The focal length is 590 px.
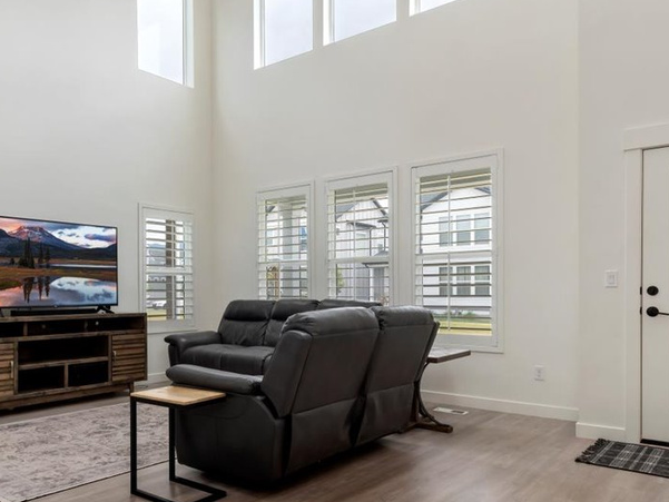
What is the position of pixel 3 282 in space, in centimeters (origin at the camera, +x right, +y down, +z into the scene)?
(-297, 28, 496)

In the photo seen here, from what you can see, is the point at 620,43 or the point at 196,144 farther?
the point at 196,144

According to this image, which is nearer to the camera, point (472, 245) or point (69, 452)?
point (69, 452)

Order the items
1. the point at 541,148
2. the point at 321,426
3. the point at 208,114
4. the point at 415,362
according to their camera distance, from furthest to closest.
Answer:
the point at 208,114 > the point at 541,148 > the point at 415,362 > the point at 321,426

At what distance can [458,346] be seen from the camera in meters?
5.61

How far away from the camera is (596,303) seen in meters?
4.58

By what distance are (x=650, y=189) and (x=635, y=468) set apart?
1868 millimetres

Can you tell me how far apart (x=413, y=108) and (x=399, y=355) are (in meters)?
3.00

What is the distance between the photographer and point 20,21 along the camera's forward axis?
5.59 meters

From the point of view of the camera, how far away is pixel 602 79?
4.64 metres

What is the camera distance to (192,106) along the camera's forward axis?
7443 millimetres

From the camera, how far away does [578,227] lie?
197 inches

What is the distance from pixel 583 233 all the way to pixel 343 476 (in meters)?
2.60

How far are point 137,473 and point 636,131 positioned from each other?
402cm

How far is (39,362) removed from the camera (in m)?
5.16

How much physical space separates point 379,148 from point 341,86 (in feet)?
2.91

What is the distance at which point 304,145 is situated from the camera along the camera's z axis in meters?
6.82

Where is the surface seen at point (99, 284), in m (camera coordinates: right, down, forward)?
(-2.41, 0.34, 5.78)

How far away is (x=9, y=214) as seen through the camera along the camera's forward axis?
5367mm

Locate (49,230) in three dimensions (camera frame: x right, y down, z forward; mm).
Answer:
(-2735, -196, 5379)

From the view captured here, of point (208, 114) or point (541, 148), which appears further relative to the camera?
point (208, 114)

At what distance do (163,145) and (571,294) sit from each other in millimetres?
4698

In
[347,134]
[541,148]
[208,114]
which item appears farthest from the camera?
[208,114]
